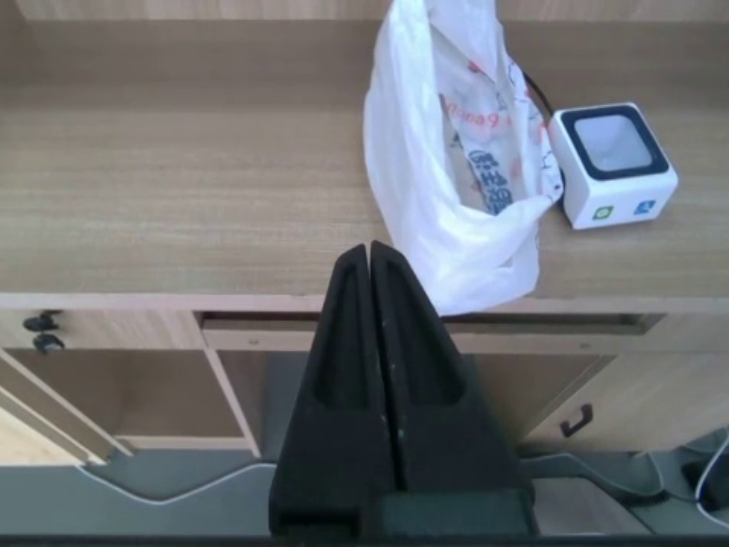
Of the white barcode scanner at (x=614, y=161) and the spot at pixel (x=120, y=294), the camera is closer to the spot at pixel (x=120, y=294).
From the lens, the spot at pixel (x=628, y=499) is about 41.9 inches away.
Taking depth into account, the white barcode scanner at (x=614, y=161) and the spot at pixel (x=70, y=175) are 21.8 inches apart.
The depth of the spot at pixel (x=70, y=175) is 20.4 inches.
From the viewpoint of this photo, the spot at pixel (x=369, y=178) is 20.0 inches away.
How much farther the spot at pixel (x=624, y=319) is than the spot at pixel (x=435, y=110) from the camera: 6.7 inches.
